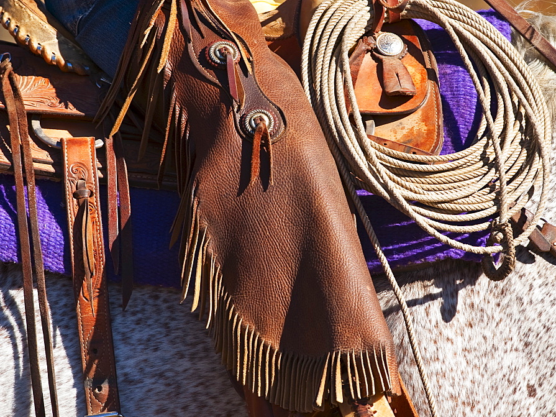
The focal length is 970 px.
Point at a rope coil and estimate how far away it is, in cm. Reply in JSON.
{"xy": [458, 172], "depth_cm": 138.5}
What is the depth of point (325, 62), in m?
1.414
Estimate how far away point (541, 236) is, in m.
1.407
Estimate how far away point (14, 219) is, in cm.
142.2
